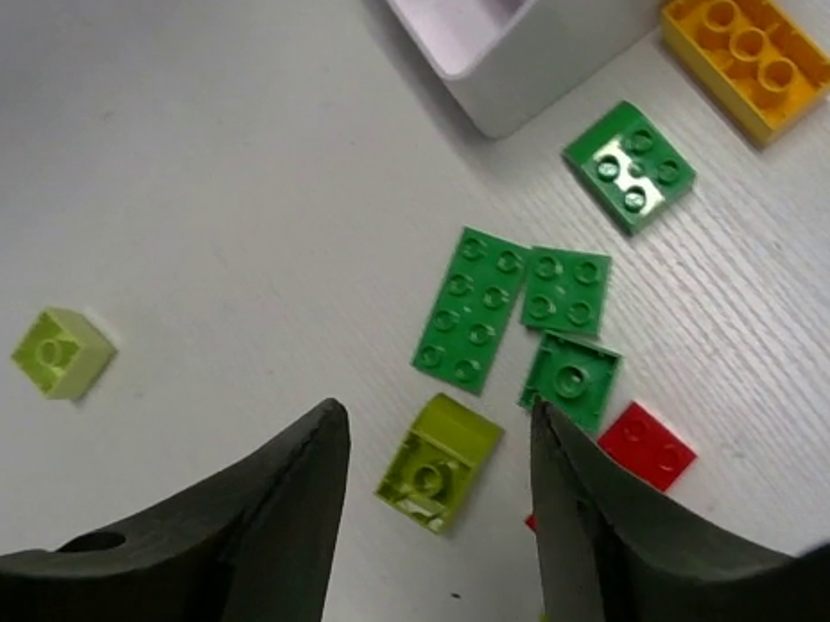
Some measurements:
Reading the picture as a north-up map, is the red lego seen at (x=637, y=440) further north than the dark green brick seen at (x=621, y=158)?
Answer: no
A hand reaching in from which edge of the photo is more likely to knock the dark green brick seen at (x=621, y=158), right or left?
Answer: right
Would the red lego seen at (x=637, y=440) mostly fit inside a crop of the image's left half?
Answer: no
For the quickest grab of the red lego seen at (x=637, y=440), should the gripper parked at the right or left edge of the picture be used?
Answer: right
